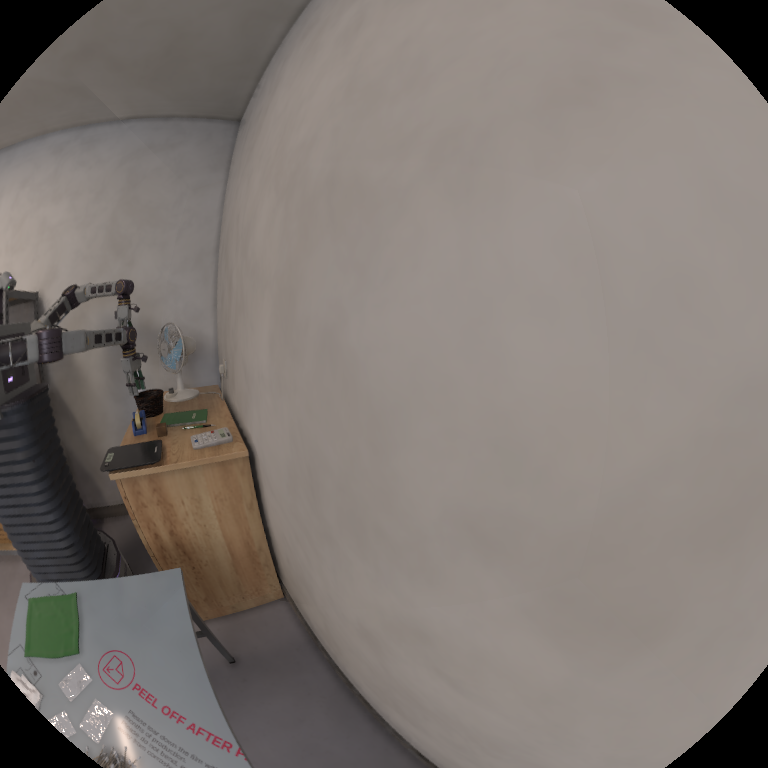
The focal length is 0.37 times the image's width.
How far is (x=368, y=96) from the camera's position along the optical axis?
0.205m

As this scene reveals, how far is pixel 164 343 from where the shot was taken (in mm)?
1121

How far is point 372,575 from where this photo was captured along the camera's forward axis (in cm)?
31.4

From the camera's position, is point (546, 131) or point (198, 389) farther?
point (198, 389)

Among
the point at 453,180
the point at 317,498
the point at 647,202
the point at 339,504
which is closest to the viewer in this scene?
the point at 647,202

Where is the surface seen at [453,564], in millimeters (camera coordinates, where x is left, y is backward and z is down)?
(-57, -199, 149)

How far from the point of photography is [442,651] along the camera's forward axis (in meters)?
0.218

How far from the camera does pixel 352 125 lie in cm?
23.5

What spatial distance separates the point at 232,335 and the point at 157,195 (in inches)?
47.09

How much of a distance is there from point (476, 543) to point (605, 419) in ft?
0.420

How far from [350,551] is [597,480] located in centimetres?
34.3

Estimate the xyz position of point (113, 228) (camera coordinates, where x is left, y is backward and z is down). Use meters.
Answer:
(1.536, -0.929, -0.883)

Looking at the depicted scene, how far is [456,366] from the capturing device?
0.595ft

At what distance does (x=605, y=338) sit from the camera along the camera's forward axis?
0.105m

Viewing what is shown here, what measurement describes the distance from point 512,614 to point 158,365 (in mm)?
1860

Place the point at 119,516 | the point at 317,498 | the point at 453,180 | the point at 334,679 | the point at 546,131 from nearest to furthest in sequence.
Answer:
the point at 546,131, the point at 453,180, the point at 317,498, the point at 334,679, the point at 119,516

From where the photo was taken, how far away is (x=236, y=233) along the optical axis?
2.760 ft

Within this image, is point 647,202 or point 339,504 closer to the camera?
point 647,202

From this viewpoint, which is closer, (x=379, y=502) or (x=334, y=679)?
(x=379, y=502)

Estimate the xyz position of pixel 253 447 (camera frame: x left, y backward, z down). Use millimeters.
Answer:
(416, -836, 203)

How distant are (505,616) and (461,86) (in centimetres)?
40.5

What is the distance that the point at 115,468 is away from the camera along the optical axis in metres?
0.546

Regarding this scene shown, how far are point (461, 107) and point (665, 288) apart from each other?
0.180 metres
